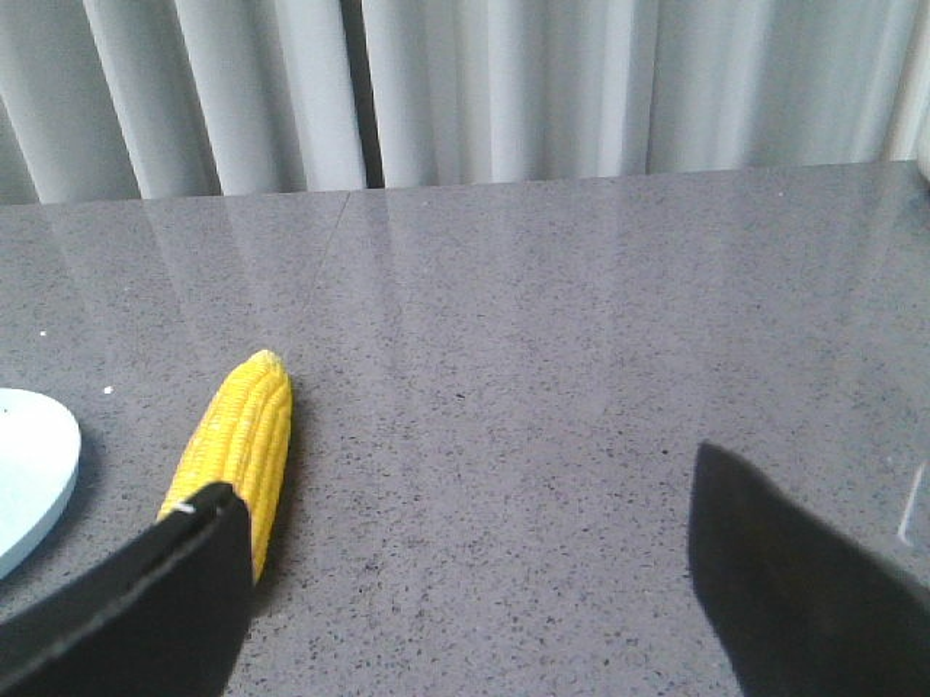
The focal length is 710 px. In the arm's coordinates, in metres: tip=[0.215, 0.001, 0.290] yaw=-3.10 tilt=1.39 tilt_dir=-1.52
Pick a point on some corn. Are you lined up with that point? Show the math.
Corn: at (237, 446)
Going straight down, the gripper lands: below the picture
Error right in the picture ≈ -0.126 m
Error up in the picture ≈ 0.186 m
Picture right, in the arm's axes = (cos(yaw), sin(yaw)) = (cos(-3.10), sin(-3.10)) = (-0.999, -0.042)
Picture up, in the arm's axes = (-sin(yaw), cos(yaw)) = (0.042, -0.999)
Move = error right × picture right + error up × picture up = -0.126 × (-0.999, -0.042) + 0.186 × (0.042, -0.999) = (0.134, -0.181) m
New position = tip + move = (0.215, 0.001) + (0.134, -0.181) = (0.349, -0.180) m
Distance to move = √(0.134² + (-0.181)²) = 0.225 m
Lined up (within 0.02 m)? 0.225 ≥ 0.02, so no
